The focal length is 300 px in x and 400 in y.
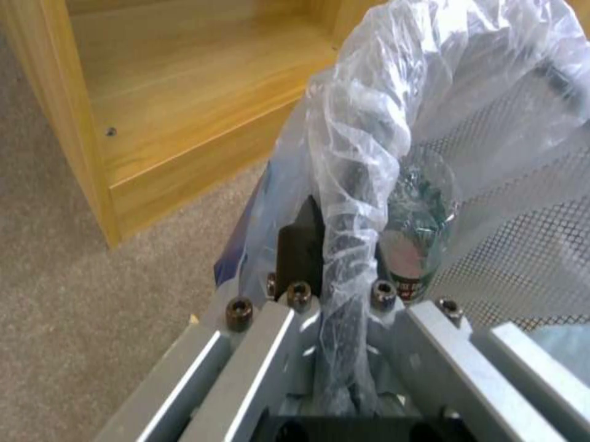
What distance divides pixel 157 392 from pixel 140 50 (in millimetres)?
537

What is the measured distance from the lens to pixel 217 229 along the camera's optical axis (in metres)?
0.487

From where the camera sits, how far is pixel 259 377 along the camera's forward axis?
0.230 feet

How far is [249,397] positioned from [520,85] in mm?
157

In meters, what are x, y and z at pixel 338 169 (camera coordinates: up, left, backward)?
(0.015, -0.016, -0.110)

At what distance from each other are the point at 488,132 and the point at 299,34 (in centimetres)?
57.8

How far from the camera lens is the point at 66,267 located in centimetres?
40.0

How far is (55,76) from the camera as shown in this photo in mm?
298

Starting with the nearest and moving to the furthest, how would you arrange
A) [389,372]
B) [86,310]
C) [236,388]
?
1. [236,388]
2. [389,372]
3. [86,310]

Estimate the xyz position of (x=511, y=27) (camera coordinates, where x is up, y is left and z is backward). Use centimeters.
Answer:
(6.0, -8.9, -12.2)

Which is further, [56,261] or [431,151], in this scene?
[56,261]

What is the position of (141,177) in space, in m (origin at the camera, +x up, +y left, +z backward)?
(0.045, 0.198, -0.388)

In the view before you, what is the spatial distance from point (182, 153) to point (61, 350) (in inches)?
9.17

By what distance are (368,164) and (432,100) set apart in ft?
0.178

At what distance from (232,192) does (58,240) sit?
25.3 cm

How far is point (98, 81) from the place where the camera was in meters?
0.438

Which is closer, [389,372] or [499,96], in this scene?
[389,372]

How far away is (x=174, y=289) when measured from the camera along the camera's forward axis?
42.5 cm

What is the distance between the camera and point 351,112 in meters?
0.111

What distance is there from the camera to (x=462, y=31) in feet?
0.388

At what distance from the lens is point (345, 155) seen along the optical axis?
10.9 cm

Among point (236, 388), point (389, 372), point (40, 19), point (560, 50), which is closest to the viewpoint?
point (236, 388)

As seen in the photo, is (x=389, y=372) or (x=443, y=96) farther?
(x=443, y=96)
